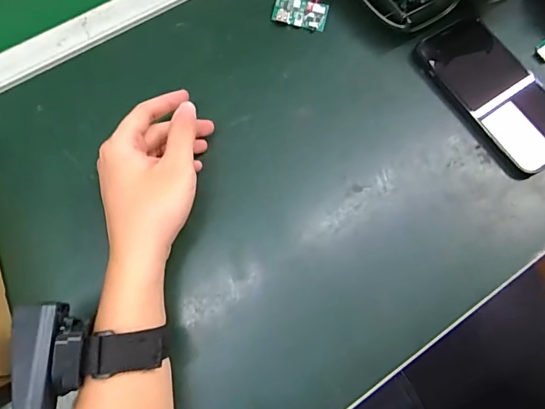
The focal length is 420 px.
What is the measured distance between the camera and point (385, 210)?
37.4 centimetres

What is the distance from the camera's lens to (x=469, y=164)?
1.260 ft

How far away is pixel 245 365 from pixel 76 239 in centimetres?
17.5

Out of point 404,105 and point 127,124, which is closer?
point 127,124

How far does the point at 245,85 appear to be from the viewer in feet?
1.32

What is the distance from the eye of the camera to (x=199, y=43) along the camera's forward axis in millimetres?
413

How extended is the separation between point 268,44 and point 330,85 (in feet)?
0.25

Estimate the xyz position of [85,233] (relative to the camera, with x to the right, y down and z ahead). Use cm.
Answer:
(-16.2, 2.3, 36.9)

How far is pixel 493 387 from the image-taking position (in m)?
0.48

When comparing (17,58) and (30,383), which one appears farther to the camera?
(17,58)

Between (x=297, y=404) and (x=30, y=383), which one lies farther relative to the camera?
(x=297, y=404)

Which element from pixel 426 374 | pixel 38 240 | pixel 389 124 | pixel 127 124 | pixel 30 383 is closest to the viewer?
pixel 30 383

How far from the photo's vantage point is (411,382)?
49.2 centimetres

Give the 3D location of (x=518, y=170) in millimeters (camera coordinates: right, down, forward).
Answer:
(218, -32, 381)

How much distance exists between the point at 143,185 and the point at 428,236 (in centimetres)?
23.8

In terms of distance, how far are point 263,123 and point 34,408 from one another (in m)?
0.27

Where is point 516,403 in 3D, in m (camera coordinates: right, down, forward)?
(0.249, 0.199, 0.471)

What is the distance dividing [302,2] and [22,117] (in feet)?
0.98

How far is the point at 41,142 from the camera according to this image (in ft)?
1.26

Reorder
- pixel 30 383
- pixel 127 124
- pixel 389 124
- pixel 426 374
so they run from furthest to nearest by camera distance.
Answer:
pixel 426 374, pixel 389 124, pixel 127 124, pixel 30 383

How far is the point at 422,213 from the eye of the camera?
373 mm

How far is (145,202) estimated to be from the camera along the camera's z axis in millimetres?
298

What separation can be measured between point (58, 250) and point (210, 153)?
0.496ft
